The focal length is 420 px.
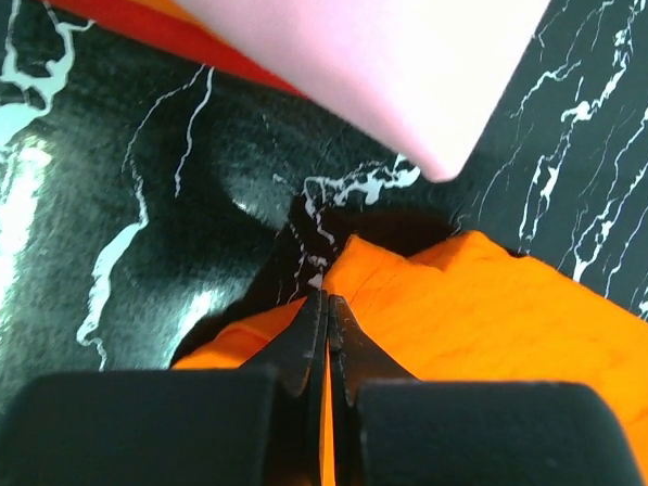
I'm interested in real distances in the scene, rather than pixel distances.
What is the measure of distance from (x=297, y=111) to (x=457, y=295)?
0.122 m

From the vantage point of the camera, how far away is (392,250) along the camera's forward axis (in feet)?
0.638

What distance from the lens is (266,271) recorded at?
173 millimetres

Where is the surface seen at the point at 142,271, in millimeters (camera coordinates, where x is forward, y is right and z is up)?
(154, -65, -10)

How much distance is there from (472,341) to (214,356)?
141mm

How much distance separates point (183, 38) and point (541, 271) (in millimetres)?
206

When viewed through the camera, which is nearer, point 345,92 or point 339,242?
point 345,92

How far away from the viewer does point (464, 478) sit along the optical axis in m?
0.029

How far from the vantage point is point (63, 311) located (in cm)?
14.7

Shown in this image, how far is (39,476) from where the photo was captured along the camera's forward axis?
0.030m

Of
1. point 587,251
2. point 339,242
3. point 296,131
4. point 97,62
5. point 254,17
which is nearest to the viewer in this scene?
point 254,17

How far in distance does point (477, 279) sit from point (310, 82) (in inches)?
5.98

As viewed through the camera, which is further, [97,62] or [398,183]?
[398,183]

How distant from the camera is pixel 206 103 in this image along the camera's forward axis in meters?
0.146

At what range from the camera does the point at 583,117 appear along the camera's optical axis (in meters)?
0.218

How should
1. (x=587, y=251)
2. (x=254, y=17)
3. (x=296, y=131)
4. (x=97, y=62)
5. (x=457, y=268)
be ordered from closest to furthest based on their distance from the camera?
(x=254, y=17) < (x=97, y=62) < (x=296, y=131) < (x=457, y=268) < (x=587, y=251)

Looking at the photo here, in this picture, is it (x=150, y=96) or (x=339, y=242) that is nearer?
(x=150, y=96)

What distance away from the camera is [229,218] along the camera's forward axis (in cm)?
16.0

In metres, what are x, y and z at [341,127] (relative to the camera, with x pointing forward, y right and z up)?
(0.167, 0.007, 0.045)

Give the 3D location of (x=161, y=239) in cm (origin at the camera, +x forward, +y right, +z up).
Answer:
(15.3, -5.8, 0.1)

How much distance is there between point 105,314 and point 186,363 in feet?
0.116

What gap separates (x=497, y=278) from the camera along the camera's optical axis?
21.9 centimetres

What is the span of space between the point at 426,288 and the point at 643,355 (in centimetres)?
21.8
